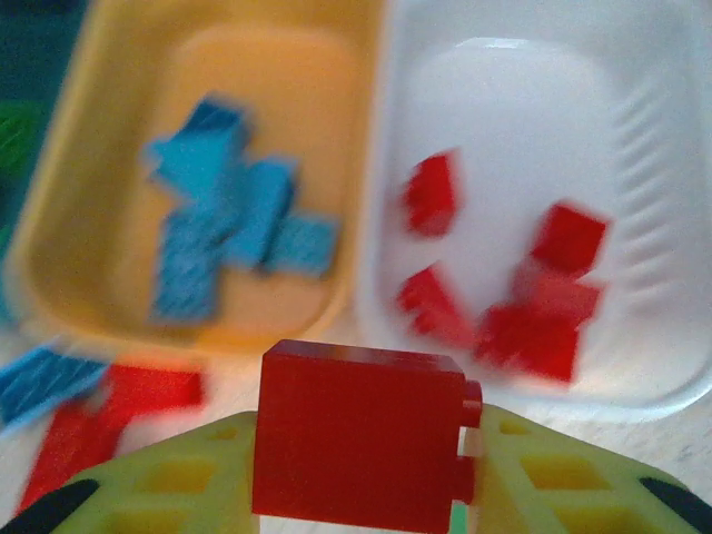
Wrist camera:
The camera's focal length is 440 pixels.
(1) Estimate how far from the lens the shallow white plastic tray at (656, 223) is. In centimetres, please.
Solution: Around 23.4 centimetres.
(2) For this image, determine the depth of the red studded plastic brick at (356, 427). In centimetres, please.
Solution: 8.0 centimetres or so.
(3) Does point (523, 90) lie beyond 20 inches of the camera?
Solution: No
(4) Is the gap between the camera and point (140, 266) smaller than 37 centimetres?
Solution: Yes
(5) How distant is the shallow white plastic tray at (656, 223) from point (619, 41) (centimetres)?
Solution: Just about 11.8 centimetres.
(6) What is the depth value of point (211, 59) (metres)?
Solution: Approximately 0.299 metres.
